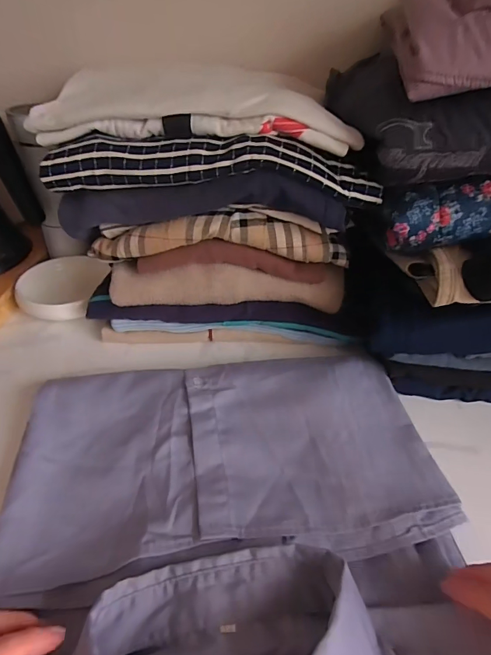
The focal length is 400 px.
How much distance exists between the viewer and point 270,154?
0.34m

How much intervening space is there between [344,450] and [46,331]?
369mm

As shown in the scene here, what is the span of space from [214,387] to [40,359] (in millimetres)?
210

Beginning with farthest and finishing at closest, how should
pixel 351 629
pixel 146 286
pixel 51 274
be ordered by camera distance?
pixel 51 274, pixel 146 286, pixel 351 629

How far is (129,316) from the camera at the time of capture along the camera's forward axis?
1.460ft

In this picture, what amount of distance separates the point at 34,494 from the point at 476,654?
308mm

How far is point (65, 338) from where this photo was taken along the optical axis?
479mm

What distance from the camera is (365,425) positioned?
1.176ft

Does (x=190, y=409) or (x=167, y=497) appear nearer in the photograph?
(x=167, y=497)

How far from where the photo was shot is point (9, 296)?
1.609ft

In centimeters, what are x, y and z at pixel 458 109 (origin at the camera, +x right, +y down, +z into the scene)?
(16.1, -16.5, 30.6)

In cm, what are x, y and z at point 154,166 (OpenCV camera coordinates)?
(-7.8, -13.9, 34.7)

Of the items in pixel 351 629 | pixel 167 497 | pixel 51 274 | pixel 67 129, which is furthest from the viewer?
pixel 51 274

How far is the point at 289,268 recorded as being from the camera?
0.41 metres

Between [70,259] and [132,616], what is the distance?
41.8 centimetres

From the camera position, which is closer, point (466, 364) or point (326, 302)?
point (466, 364)

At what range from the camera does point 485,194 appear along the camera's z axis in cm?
32.8

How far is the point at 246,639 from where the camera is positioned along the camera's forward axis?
0.754 feet

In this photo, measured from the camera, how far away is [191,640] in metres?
0.23

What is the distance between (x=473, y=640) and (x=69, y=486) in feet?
0.94

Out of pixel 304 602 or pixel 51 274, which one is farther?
pixel 51 274

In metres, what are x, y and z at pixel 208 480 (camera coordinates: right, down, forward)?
(-0.029, 0.119, 0.316)

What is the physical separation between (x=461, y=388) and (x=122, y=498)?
32.8 cm
